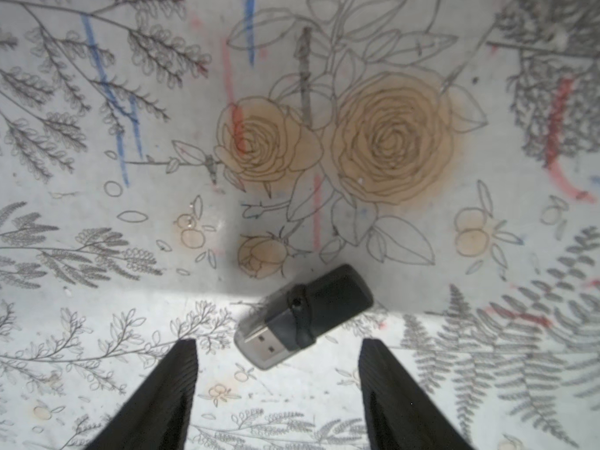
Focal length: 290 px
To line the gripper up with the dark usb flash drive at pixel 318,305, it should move 0.014 m to the right and 0.006 m up.
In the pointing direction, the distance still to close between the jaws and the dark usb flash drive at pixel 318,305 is 0.014 m.
